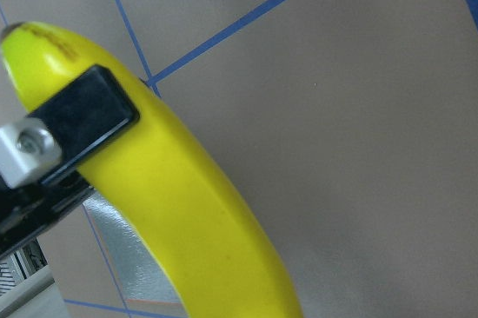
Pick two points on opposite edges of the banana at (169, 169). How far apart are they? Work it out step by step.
Actual size: about 3.4 cm
Endpoints: (118, 209), (201, 146)
Size in pixels = sqrt((201 - 118)^2 + (209 - 146)^2) = 104 px
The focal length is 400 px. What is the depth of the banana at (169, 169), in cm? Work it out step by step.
Depth = focal length * actual size / size in pixels = 400 * 3.4 / 104 = 13.1 cm
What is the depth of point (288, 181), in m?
0.468
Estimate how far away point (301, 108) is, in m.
0.426
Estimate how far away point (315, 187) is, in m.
0.443
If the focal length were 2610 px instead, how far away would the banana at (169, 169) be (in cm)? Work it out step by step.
Depth = focal length * actual size / size in pixels = 2610 * 3.4 / 104 = 85.3 cm
